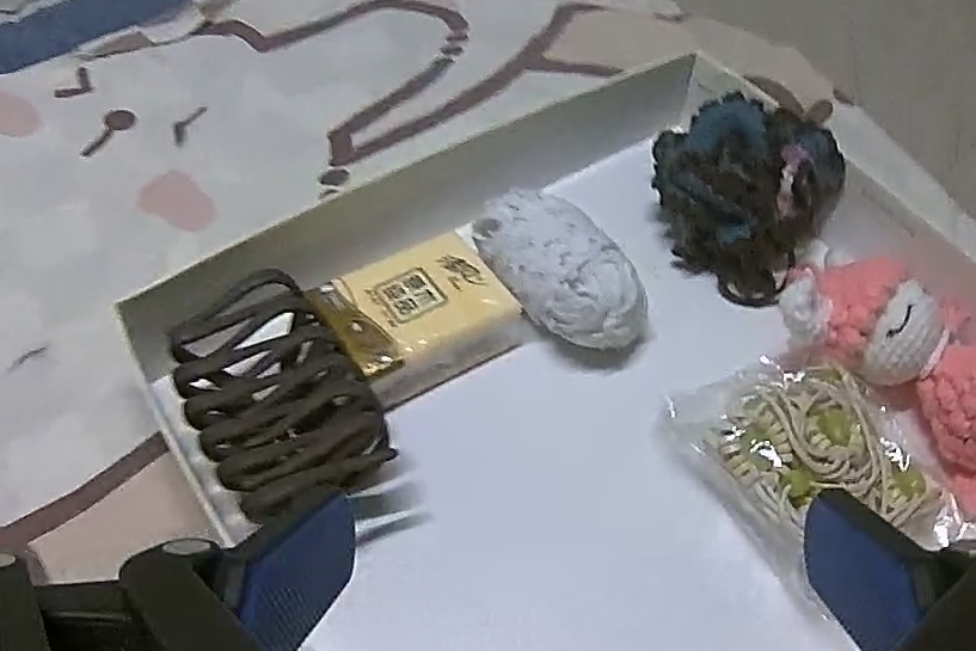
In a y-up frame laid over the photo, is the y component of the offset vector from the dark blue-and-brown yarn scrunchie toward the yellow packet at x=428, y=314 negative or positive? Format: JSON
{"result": "negative"}
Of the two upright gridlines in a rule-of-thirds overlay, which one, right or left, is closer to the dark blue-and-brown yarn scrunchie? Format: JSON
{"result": "right"}
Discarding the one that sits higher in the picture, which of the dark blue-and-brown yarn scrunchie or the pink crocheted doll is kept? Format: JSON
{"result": "the pink crocheted doll"}
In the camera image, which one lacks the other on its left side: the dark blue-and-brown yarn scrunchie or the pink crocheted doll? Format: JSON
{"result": "the dark blue-and-brown yarn scrunchie"}
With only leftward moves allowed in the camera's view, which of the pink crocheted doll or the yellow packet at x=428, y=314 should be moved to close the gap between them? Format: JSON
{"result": "the pink crocheted doll"}
